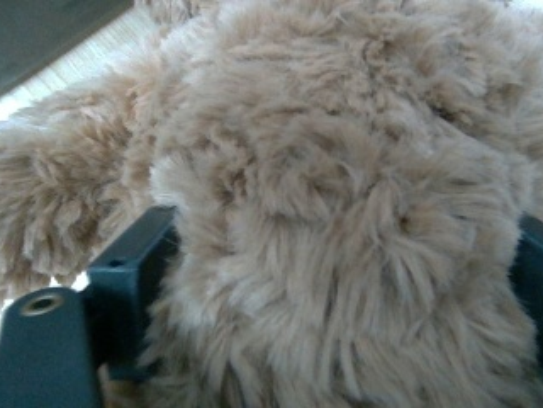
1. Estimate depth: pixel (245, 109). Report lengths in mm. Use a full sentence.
The camera sees pixel (245, 109) at a depth of 87 mm.
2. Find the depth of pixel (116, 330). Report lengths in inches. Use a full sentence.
The range from the camera to pixel (116, 330) is 3.0 in.
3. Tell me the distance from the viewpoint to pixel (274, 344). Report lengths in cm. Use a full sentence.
The depth of pixel (274, 344) is 7.3 cm.
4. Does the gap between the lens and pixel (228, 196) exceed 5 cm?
yes
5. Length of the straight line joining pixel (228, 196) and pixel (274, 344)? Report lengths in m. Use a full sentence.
The estimated distance from pixel (274, 344) to pixel (228, 196) is 0.032 m.
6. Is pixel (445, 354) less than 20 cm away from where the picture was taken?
yes
